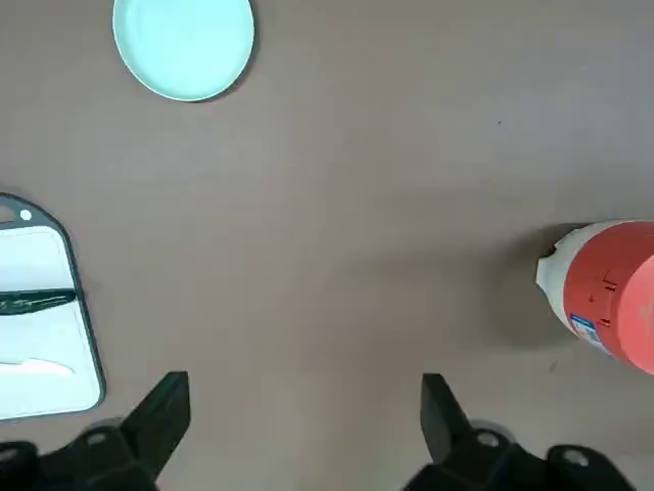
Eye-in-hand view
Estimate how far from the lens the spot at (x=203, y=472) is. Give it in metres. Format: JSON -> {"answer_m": 0.640}
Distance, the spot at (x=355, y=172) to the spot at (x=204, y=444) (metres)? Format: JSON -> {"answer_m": 0.486}
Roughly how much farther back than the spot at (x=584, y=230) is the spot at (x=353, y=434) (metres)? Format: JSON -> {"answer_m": 0.086}
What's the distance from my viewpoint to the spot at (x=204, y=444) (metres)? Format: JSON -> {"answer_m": 0.630}
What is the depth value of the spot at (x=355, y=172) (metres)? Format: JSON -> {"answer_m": 0.549}
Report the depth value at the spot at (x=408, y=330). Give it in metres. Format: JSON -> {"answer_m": 0.596}
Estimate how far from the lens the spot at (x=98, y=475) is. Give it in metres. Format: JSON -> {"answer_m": 0.079}
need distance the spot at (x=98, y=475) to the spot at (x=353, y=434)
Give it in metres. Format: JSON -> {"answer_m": 0.609}
